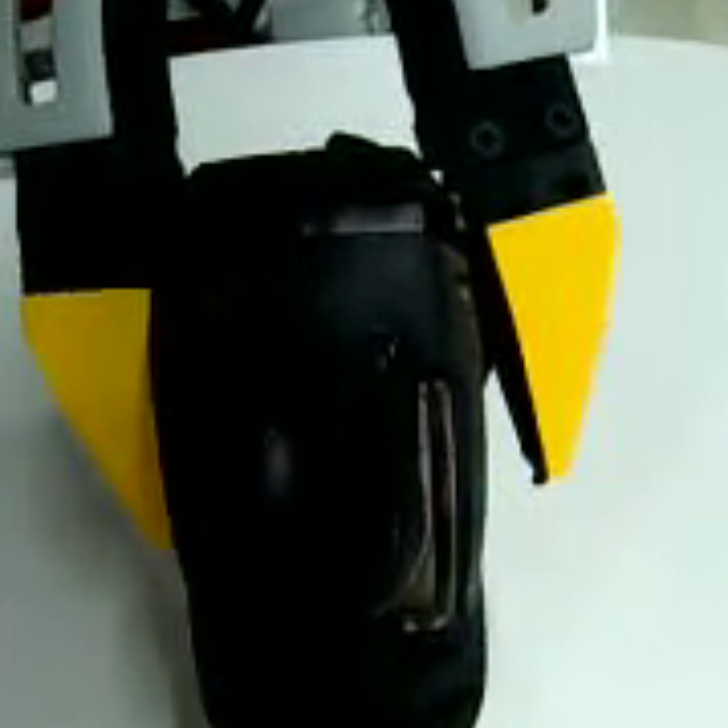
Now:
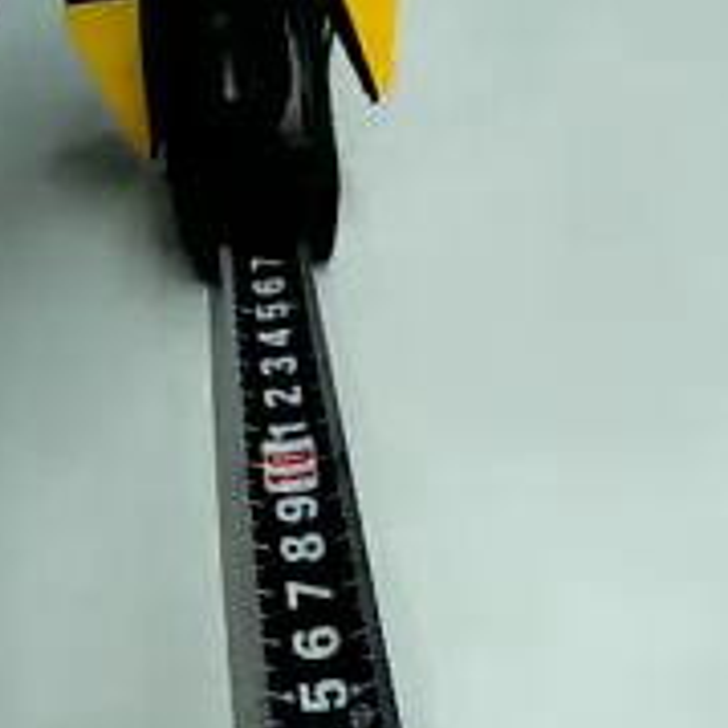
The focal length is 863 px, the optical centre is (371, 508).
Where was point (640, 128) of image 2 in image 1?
out of view
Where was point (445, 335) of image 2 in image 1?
out of view
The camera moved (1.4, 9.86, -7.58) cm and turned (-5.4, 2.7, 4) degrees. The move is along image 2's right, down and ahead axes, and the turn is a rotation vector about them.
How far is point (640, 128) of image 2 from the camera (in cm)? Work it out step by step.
Same point in image 1: out of view, so can't triangulate
Estimated depth ≈ 26.8 cm
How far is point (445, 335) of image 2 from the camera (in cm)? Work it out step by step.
Same point in image 1: out of view, so can't triangulate
Estimated depth ≈ 20.7 cm
